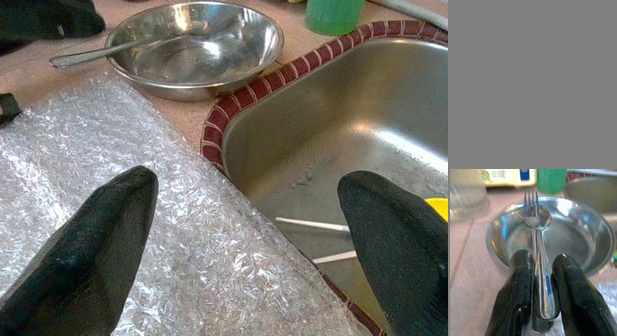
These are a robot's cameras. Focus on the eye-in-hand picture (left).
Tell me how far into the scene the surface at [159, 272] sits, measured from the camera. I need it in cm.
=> approximately 13.2 centimetres
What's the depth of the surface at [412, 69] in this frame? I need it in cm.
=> approximately 33.6 centimetres
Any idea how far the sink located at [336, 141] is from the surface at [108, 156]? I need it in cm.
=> approximately 32.0 centimetres
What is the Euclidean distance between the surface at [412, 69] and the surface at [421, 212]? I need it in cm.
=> approximately 34.6 centimetres
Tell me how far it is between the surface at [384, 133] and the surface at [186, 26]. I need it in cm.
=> approximately 30.5 centimetres
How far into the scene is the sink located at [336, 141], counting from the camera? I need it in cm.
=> approximately 39.7 centimetres
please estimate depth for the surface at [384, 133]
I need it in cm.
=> approximately 39.8 centimetres
